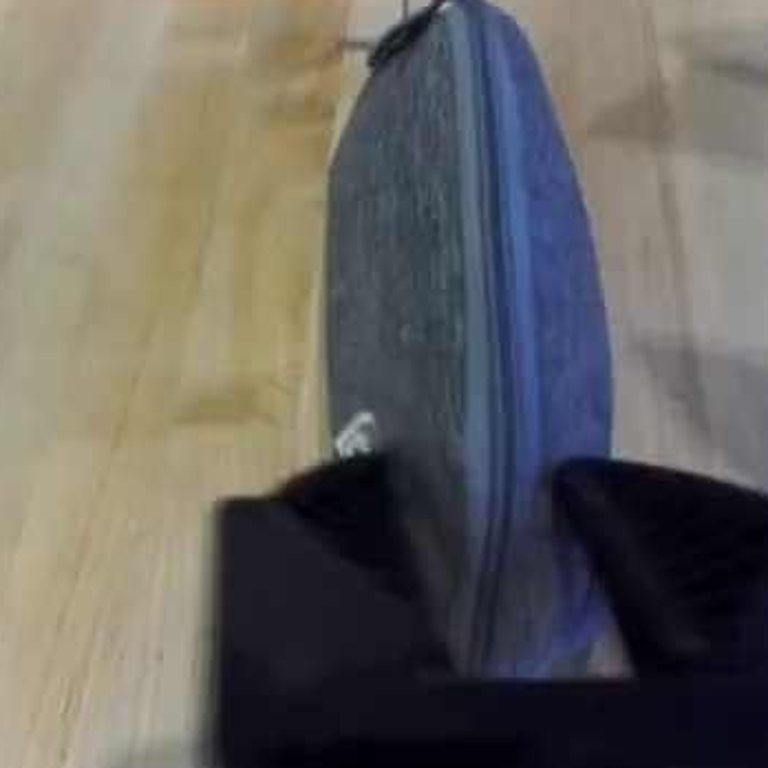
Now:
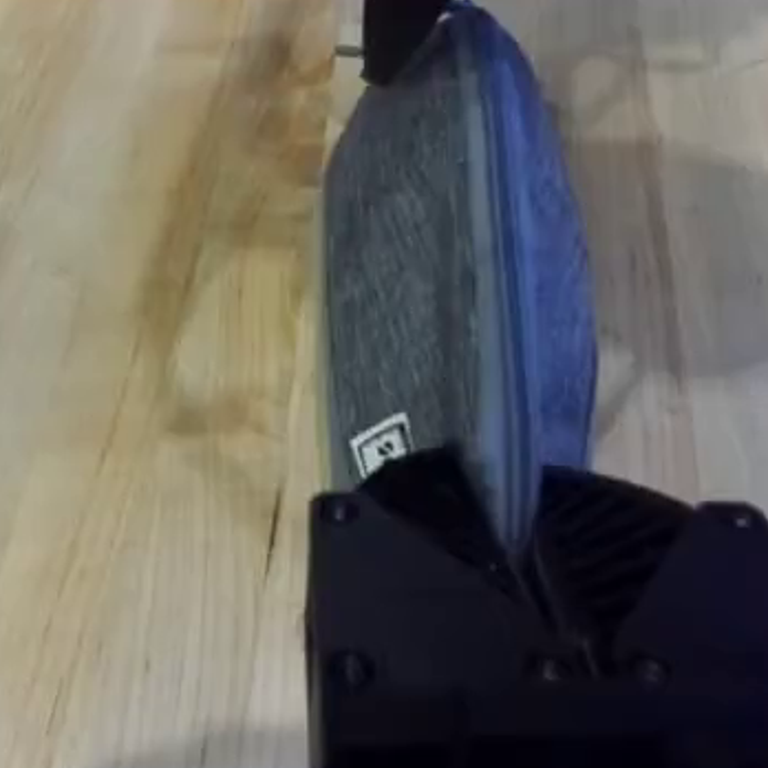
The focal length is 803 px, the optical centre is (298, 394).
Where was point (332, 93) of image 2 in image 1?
[338, 84]
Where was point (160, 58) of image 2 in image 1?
[167, 45]
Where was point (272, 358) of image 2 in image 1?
[283, 348]
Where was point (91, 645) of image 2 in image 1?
[105, 635]
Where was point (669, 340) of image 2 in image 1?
[683, 328]
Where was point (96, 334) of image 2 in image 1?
[106, 325]
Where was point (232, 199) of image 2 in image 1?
[241, 188]
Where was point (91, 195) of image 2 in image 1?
[100, 185]
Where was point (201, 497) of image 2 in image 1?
[213, 488]
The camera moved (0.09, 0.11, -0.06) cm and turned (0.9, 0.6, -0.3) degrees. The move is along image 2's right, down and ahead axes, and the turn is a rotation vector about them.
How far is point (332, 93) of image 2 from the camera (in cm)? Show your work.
In image 1: (338, 84)
Lens distortion: small
With the camera's turn undone = (338, 84) rotated by (-0.9, -0.6, 0.3) degrees = (331, 99)
Shift in y = 99 − 93 = 6 px, too small to triangulate
Depth by eye ≈ 36.8 cm
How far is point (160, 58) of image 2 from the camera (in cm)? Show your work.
In image 1: (167, 45)
Lens distortion: small
With the camera's turn undone = (167, 45) rotated by (-0.9, -0.6, 0.3) degrees = (161, 59)
Shift in x = 161 − 160 = 1 px, too small to triangulate
Depth by eye ≈ 39.6 cm
